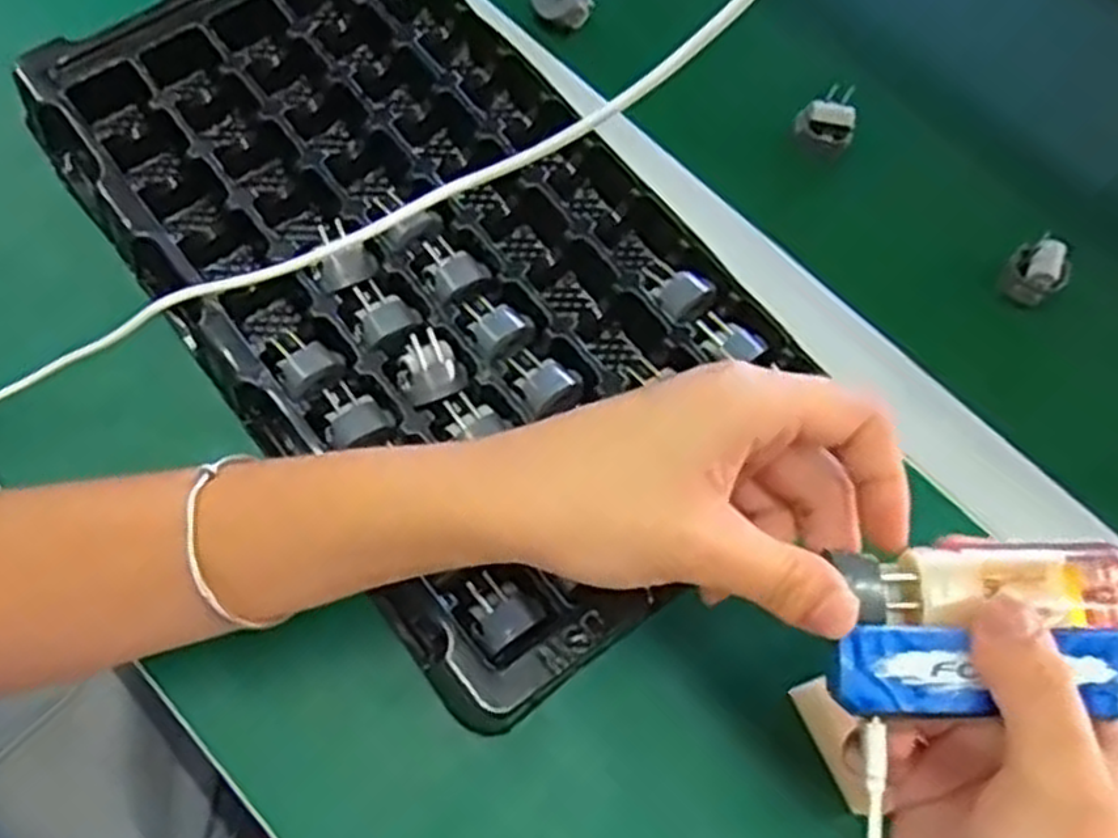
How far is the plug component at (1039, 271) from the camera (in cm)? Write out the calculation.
Edge pixels: (1034, 240), (1034, 308)
Real size ≈ 3.2 cm
Size in the image = 308 - 240 = 68 px
Focal length ≈ 940 px
Depth = focal length × real size / size in the image = 940 × 3.2 / 68 = 44.2 cm
